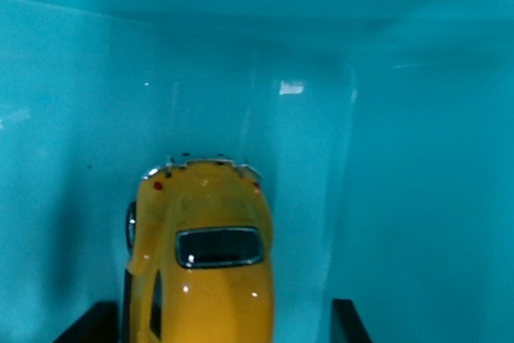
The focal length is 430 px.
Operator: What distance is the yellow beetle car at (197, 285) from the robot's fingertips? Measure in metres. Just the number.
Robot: 0.06
